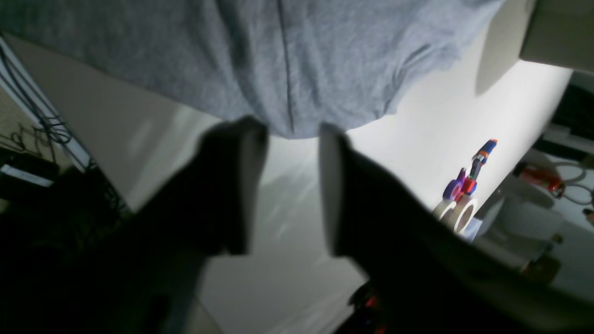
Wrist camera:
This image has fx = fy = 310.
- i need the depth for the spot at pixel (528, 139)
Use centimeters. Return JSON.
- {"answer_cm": 132.8}
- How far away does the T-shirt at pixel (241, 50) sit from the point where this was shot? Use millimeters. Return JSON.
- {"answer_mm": 215}
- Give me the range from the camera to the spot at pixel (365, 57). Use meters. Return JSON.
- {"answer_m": 0.315}
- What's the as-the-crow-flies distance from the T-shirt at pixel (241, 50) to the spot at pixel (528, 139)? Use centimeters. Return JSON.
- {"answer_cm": 150.1}
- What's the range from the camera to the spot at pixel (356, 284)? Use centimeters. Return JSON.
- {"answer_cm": 62.4}
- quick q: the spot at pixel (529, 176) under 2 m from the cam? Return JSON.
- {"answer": false}
